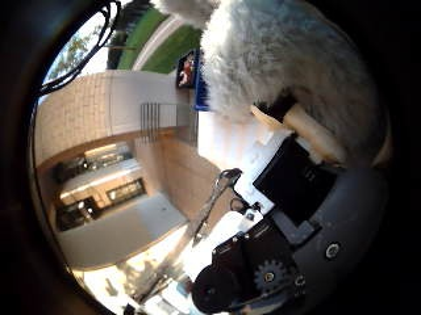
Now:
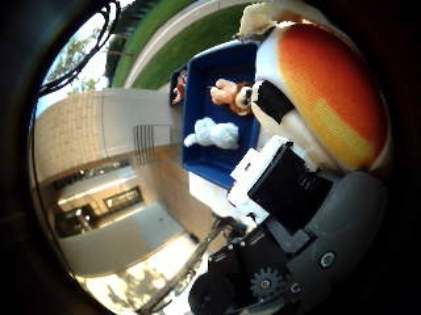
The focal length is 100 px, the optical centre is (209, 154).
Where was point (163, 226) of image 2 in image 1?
[166, 215]
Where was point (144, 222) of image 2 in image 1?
[146, 212]
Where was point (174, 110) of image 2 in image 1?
[180, 92]
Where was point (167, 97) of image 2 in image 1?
[174, 80]
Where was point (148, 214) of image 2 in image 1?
[150, 204]
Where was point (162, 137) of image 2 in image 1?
[168, 117]
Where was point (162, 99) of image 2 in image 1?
[169, 81]
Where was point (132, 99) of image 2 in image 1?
[140, 79]
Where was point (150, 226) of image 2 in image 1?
[152, 216]
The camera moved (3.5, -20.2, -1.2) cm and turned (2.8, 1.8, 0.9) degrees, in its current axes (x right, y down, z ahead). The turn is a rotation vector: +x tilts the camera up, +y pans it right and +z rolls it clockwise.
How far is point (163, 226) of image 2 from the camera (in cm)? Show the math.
Match in image 1: (166, 215)
Lens distortion: too large to triangulate
Depth by eye ≈ 277.8 cm
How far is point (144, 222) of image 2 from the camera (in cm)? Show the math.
Match in image 1: (146, 212)
Lens distortion: too large to triangulate
Depth by eye ≈ 276.5 cm
